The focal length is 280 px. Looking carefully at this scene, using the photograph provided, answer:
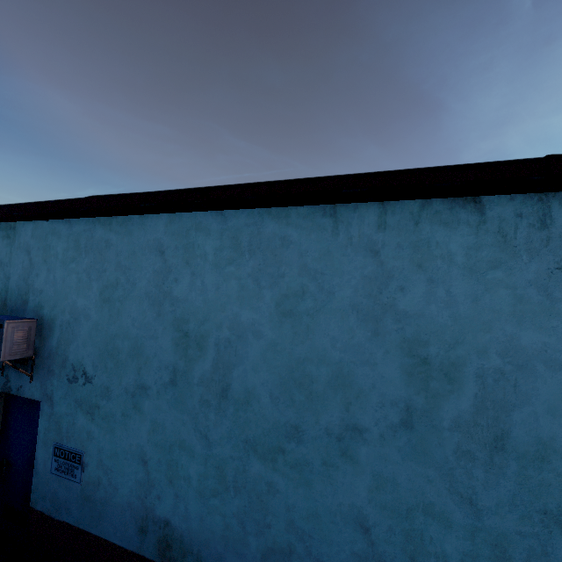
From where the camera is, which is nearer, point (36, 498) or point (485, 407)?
point (485, 407)

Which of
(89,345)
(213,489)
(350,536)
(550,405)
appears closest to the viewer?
(550,405)

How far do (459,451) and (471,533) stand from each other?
2.05ft

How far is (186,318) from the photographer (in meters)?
3.29

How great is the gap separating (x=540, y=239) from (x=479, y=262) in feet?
1.53

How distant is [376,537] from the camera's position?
249 centimetres

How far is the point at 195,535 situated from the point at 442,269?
12.3 feet

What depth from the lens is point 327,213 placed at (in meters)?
2.85

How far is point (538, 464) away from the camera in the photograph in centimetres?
217

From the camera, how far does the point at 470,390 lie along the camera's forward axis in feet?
7.70

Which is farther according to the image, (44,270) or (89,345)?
(44,270)

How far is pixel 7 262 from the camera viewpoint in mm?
4426

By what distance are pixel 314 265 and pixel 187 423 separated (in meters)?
2.28

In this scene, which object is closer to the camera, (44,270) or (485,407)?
(485,407)

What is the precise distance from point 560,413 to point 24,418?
651 centimetres

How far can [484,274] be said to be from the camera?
2379mm

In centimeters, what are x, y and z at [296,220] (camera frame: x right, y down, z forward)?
(16, -63, 295)

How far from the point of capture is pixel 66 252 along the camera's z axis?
402 cm

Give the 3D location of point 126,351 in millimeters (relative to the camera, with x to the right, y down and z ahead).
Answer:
(-1938, 889, 3533)

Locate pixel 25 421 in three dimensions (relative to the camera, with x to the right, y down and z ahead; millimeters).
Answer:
(-3889, 2141, 4270)

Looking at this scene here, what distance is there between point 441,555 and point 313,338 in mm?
2023

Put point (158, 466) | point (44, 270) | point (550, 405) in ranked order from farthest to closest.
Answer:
point (44, 270)
point (158, 466)
point (550, 405)

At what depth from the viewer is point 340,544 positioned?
2.57 m
